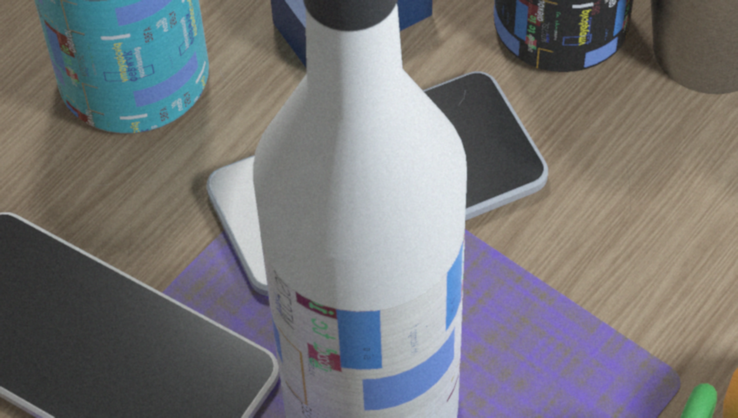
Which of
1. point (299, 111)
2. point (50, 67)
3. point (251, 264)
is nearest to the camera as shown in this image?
point (299, 111)

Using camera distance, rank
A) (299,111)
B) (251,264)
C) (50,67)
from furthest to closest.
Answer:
1. (50,67)
2. (251,264)
3. (299,111)

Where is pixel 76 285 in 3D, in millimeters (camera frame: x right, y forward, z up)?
(-132, 853, -34)

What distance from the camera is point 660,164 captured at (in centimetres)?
89.1

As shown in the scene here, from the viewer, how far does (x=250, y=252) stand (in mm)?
860

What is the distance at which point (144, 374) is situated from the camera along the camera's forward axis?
0.828 metres

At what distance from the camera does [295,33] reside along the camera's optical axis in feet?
2.999

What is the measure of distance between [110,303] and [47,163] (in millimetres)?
91

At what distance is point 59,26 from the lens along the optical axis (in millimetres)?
843

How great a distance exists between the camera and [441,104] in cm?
90.1

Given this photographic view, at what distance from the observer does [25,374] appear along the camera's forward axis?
82.9 cm

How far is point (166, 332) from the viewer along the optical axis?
0.839m

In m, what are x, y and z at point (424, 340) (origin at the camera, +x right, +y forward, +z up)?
(0.021, 0.713, -0.050)

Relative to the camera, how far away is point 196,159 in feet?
2.948

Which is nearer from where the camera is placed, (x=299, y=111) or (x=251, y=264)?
(x=299, y=111)

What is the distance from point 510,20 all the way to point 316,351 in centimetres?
25.1

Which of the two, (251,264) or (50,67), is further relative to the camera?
(50,67)

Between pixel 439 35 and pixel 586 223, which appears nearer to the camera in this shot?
pixel 586 223

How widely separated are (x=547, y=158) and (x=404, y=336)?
0.217 meters

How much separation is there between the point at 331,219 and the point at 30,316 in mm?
250

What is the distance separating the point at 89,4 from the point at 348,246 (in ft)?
0.759

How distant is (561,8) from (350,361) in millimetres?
239

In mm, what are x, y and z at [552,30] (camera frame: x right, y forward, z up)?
(86, 888, 84)
